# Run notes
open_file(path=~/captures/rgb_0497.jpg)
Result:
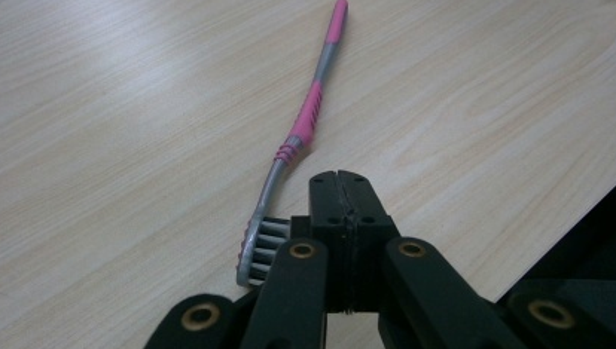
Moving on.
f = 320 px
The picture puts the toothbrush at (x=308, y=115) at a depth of 16.2 centimetres.
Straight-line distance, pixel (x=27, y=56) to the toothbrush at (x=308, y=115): 20.2 centimetres.
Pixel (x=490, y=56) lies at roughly 17.9 centimetres from the camera.
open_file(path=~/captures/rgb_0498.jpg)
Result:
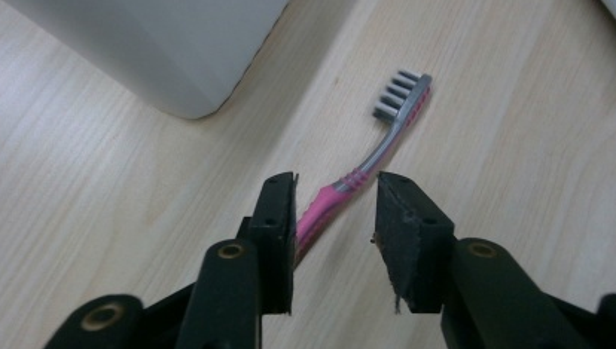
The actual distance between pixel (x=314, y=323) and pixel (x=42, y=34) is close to 26.9 centimetres.
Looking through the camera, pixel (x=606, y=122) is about 13.7 centimetres away.
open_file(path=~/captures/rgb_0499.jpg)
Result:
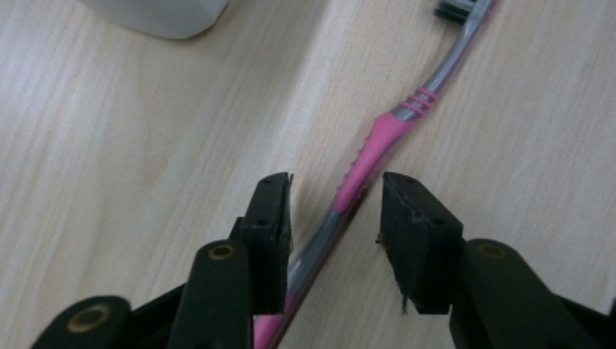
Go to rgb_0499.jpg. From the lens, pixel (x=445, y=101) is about 11.6 centimetres away.
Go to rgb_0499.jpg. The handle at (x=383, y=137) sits 11.4 centimetres from the camera.
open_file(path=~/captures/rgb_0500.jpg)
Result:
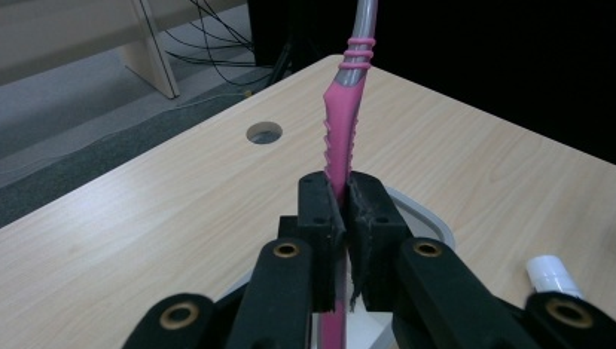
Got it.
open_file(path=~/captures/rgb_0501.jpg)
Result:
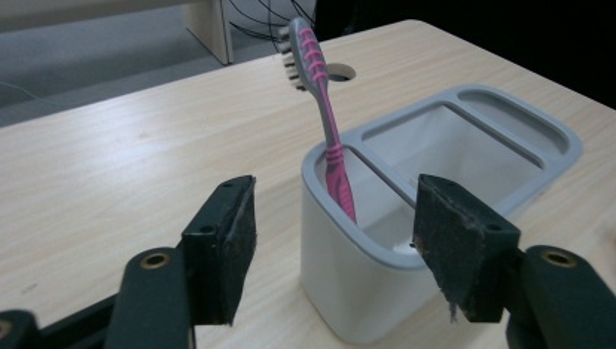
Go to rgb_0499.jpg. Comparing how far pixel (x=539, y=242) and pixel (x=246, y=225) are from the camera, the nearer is pixel (x=246, y=225).
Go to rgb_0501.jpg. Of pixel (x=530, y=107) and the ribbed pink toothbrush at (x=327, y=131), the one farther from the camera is pixel (x=530, y=107).
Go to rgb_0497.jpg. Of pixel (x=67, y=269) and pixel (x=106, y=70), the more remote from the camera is pixel (x=106, y=70).
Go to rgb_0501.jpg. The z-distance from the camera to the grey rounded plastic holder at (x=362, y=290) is 14.3 centimetres.
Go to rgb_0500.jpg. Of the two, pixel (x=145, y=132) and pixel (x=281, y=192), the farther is pixel (x=145, y=132).
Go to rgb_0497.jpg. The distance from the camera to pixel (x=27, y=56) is 21.7 centimetres.
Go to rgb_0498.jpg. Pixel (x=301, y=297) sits 14.1 centimetres from the camera.
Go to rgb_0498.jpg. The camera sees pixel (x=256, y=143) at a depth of 16.8 centimetres.
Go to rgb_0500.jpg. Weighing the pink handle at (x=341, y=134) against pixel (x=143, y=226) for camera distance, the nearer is the pink handle at (x=341, y=134).
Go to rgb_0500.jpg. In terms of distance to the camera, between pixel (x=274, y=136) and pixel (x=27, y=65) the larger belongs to pixel (x=27, y=65).
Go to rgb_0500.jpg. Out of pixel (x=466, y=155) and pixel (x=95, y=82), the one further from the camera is pixel (x=95, y=82).
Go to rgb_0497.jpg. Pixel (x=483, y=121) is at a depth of 15.9 centimetres.
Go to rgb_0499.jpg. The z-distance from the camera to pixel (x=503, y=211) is 11.0 centimetres.
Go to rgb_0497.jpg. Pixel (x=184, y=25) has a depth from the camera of 21.7 centimetres.
